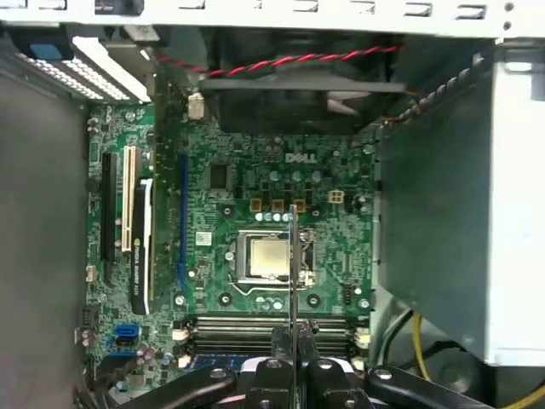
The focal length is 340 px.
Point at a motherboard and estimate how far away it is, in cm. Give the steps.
Location: (190, 256)
Edge pixels: (88, 230), (370, 246)
Span in the image = √((370 - 88)² + (246 - 230)²) = 282 px
True span ≈ 24.2 cm
Distance from the camera = focal length × true span / span in the image = 340 × 24.2 / 282 = 29.2 cm
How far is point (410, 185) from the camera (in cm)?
23.8
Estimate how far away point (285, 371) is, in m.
0.11
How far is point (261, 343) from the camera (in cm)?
28.6
